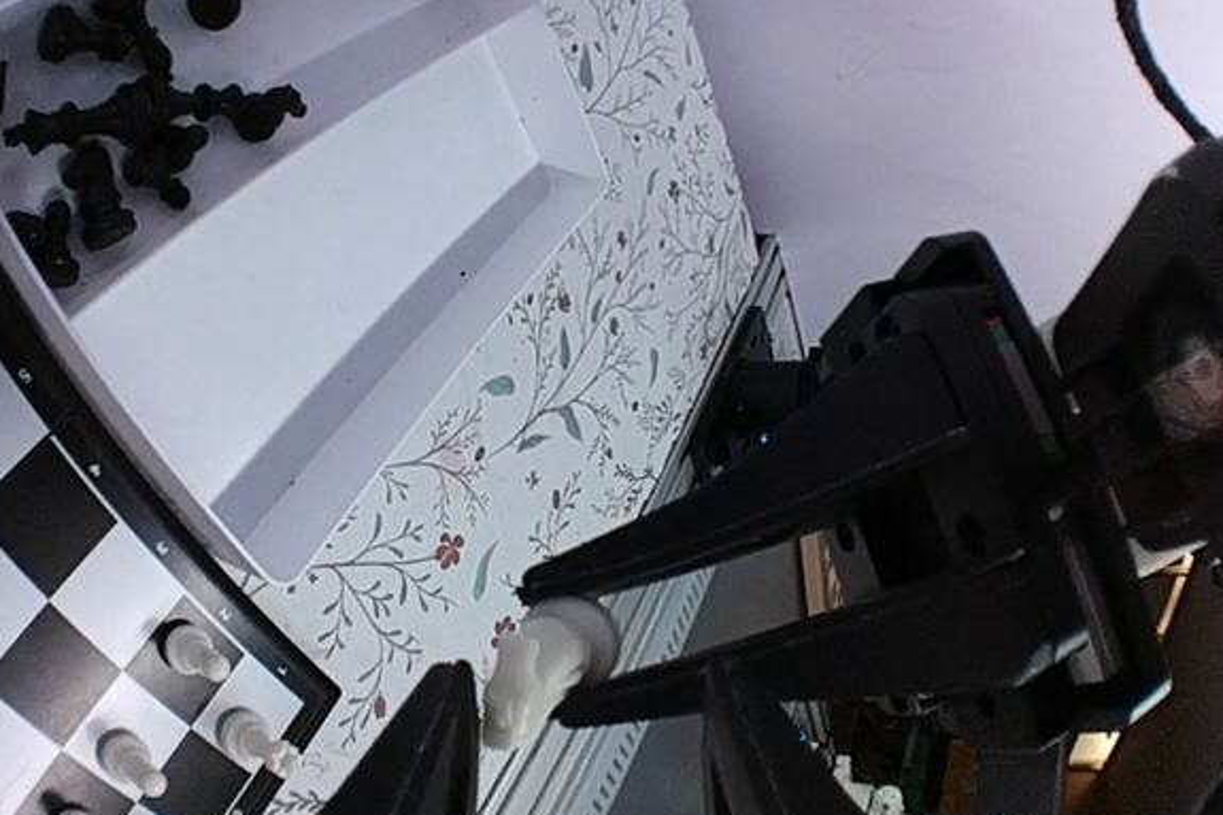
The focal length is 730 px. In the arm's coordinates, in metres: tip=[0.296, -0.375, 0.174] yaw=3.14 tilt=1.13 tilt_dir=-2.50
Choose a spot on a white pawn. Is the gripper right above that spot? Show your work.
White pawn: pixel (192, 654)
Spot straight below the gripper: (128, 544)
Gap right in the picture ≈ 0.015 m
Gap up in the picture ≈ -0.034 m
Picture right, in the arm's axes = (cos(yaw), sin(yaw)) = (cos(3.14), sin(3.14)) = (-1.000, 0.002)
Picture up, in the arm's axes = (-sin(yaw), cos(yaw)) = (-0.002, -1.000)
Move = gap right × picture right + gap up × picture up = 0.015 × (-1.000, 0.002) + (-0.034) × (-0.002, -1.000) = (-0.015, 0.034) m
New position = tip + move = (0.296, -0.375) + (-0.015, 0.034) = (0.281, -0.341) m
Length of the move = √((-0.015)² + 0.034²) = 0.037 m
Lined up (within 0.02 m)? 0.037 ≥ 0.02, so no
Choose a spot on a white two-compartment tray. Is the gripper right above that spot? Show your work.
White two-compartment tray: pixel (262, 341)
Spot straight below the gripper: (128, 544)
Gap right in the picture ≈ 0.057 m
Gap up in the picture ≈ 0.064 m
Picture right, in the arm's axes = (cos(yaw), sin(yaw)) = (cos(3.14), sin(3.14)) = (-1.000, 0.002)
Picture up, in the arm's axes = (-sin(yaw), cos(yaw)) = (-0.002, -1.000)
Move = gap right × picture right + gap up × picture up = 0.057 × (-1.000, 0.002) + 0.064 × (-0.002, -1.000) = (-0.057, -0.064) m
New position = tip + move = (0.296, -0.375) + (-0.057, -0.064) = (0.239, -0.439) m
Length of the move = √((-0.057)² + (-0.064)²) = 0.086 m
Lined up (within 0.02 m)? 0.086 ≥ 0.02, so no
